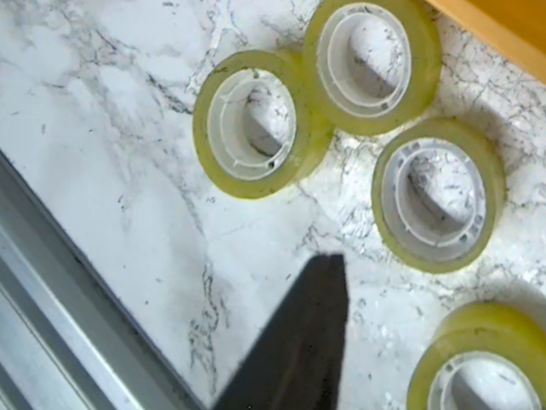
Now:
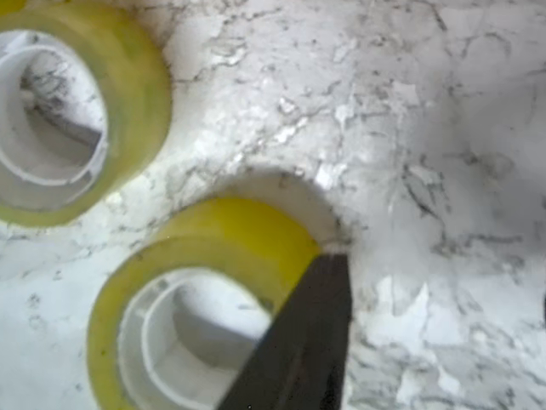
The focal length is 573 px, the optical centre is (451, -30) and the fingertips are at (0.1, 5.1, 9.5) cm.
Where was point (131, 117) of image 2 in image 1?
[490, 222]
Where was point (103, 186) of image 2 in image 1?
[462, 260]
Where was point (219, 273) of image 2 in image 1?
[513, 370]
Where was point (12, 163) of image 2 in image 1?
[403, 215]
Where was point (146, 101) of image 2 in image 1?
[497, 213]
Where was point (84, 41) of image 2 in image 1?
[479, 161]
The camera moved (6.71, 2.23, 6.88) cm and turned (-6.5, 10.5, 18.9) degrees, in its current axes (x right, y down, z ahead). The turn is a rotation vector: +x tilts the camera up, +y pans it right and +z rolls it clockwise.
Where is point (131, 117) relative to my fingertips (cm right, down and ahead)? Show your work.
Same point in image 1: (490, 222)
Lens distortion: small
Corrected for the turn = (490, 222) rotated by (6.5, -10.5, -18.9) degrees = (453, 139)
Disparity in x = 453 - 131 = 322 px
Pixels from centre = 453 - 451 = 2 px
Depth = (focal length * move right - pixels from centre * move ahead) / disparity = (573 * 6.71 - 2 * 6.88) / 322 = (3844.83 - 13.76) / 322 = 3831.07 / 322 = 11.9 cm
Right of the camera: about -6.6 cm
Down from the camera: about 2.9 cm
Offset = (right, down, depth) - fingertips = (-6.6, 2.9, 11.9) - (0.1, 5.1, 9.5) = (-6.7, -2.2, 2.4) cm
Between the fingers? no
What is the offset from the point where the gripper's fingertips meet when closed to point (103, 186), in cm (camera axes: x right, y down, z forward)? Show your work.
Same point in image 1: (462, 260)
Lens distortion: small
Corrected for the turn = (462, 260) rotated by (6.5, -10.5, -18.9) degrees = (439, 182)
Disparity in x = 439 - 103 = 336 px
Pixels from centre = 439 - 451 = -12 px
Depth = (focal length * move right - pixels from centre * move ahead) / disparity = (573 * 6.71 - (-12) * 6.88) / 336 = (3844.83 - (-82.56)) / 336 = 3927.39 / 336 = 11.7 cm
Right of the camera: about -7.1 cm
Down from the camera: about 4.1 cm
Offset = (right, down, depth) - fingertips = (-7.1, 4.1, 11.7) - (0.1, 5.1, 9.5) = (-7.2, -1.0, 2.2) cm
Between the fingers? no
